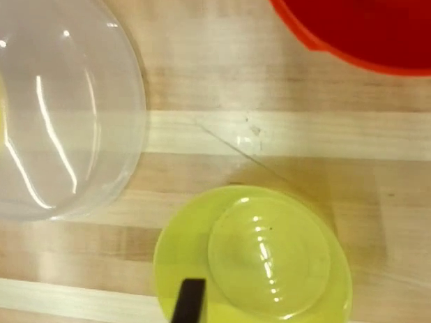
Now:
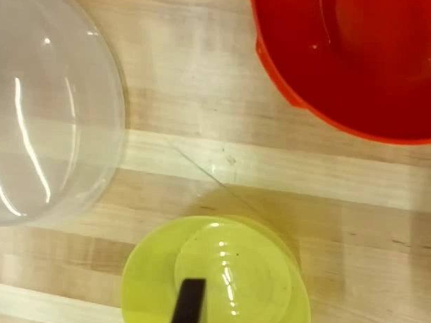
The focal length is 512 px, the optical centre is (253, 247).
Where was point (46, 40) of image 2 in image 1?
[65, 32]
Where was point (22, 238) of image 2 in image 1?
[56, 234]
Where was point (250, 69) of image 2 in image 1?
[266, 31]
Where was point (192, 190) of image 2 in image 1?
[219, 167]
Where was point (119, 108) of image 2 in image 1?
[139, 90]
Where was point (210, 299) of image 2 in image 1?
[246, 279]
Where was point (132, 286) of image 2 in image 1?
[166, 270]
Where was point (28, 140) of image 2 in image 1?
[53, 134]
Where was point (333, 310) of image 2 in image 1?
[376, 279]
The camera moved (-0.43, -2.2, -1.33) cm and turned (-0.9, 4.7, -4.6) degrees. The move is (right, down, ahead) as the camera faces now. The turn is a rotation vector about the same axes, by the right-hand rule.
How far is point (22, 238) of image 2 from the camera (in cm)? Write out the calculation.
Same point in image 1: (56, 234)
Lens distortion: small
Without the rotation = (56, 234) rotated by (0.9, -4.7, 4.6) degrees = (8, 207)
Disparity in y = 207 - 238 = -31 px
Pixels from centre = 207 - 247 = -40 px
Depth = (focal length * move down - pixels from centre * move ahead) / disparity = (512 * (-2.2) - (-40) * (-1.33)) / (-31) = (-1126.4 - 53.2) / (-31) = -1179.6 / (-31) = 38.1 cm
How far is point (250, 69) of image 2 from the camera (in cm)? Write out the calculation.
Same point in image 1: (266, 31)
Lens distortion: small
Without the rotation = (266, 31) rotated by (0.9, -4.7, 4.6) degrees = (242, 22)
Disparity in y = 22 - 69 = -47 px
Pixels from centre = 22 - 247 = -225 px
Depth = (focal length * move down - pixels from centre * move ahead) / disparity = (512 * (-2.2) - (-225) * (-1.33)) / (-47) = (-1126.4 - 299.25) / (-47) = -1425.65 / (-47) = 30.3 cm
